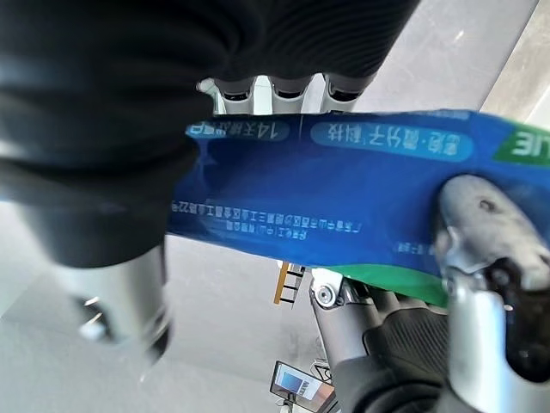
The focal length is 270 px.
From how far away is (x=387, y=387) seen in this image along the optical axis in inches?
5.60

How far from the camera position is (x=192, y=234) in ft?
0.369

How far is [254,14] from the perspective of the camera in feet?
0.215

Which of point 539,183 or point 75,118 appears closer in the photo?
point 75,118

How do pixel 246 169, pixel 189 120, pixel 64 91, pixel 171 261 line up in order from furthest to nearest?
pixel 171 261, pixel 246 169, pixel 189 120, pixel 64 91

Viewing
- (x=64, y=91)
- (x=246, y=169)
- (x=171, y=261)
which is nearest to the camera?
(x=64, y=91)

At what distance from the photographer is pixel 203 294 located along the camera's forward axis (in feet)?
3.037

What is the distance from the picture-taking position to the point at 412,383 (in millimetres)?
137

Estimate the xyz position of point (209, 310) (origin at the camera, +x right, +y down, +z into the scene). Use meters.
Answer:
(-0.190, 0.326, 0.985)

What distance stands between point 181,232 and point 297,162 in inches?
2.18

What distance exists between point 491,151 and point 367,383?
0.128m

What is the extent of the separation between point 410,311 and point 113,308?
150mm

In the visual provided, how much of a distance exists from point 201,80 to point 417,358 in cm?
16.6

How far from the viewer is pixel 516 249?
0.063 m

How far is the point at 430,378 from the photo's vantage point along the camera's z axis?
138 millimetres

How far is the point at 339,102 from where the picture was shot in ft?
0.412

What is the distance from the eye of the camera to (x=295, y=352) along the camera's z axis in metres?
1.045

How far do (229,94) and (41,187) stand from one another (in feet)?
0.312

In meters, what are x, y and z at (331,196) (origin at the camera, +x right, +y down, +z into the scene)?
(0.024, -0.008, 0.092)

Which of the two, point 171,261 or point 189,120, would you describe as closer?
point 189,120

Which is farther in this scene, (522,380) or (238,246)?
(238,246)

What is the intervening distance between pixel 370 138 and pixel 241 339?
3.645 feet

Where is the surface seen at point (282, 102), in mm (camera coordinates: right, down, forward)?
(11, -63, 145)
